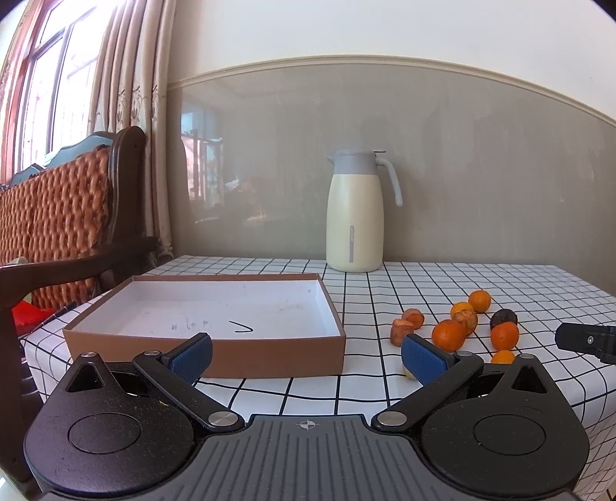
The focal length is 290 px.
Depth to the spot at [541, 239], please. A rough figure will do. Estimated at 66 cm.
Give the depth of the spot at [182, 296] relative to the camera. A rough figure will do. The spot at [182, 296] sits about 45 cm away.
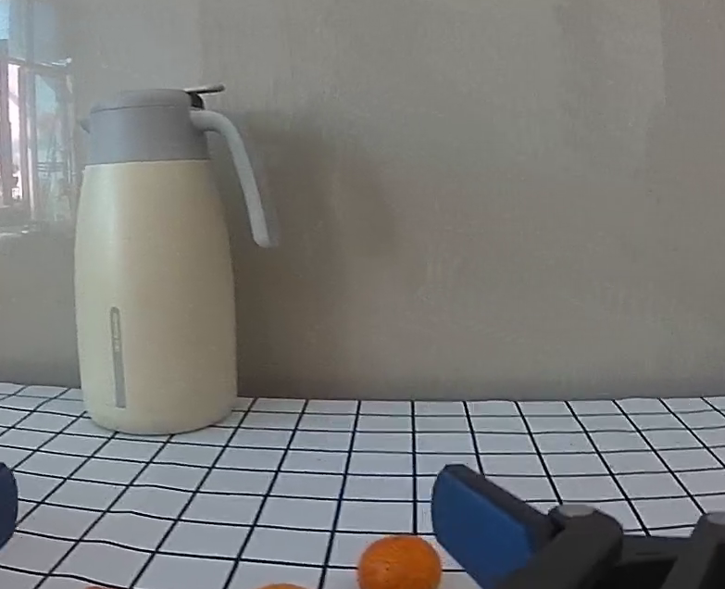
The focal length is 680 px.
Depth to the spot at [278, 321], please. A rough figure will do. Estimated at 64 cm.
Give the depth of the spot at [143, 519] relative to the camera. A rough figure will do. The spot at [143, 519] sits about 39 cm away.
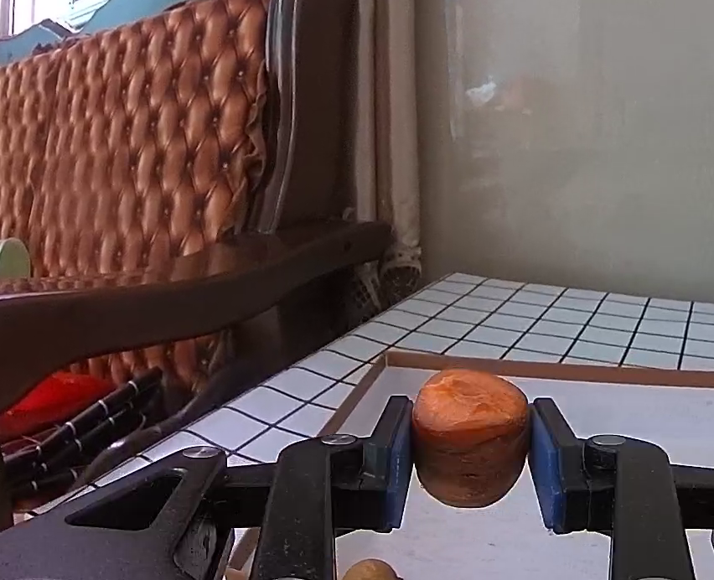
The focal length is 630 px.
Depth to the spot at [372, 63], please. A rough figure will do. Estimated at 72 cm.
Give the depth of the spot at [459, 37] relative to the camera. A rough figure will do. The spot at [459, 37] sits about 71 cm away.
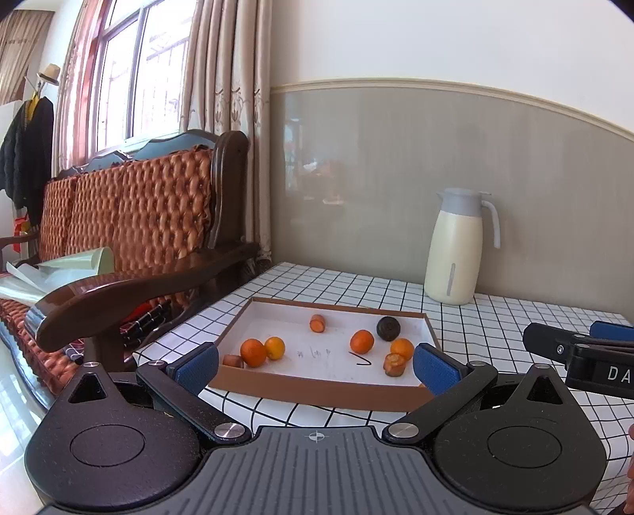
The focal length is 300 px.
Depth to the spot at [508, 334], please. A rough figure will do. Estimated at 52 cm.
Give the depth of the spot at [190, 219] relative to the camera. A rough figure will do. The spot at [190, 219] sits about 77 cm away.
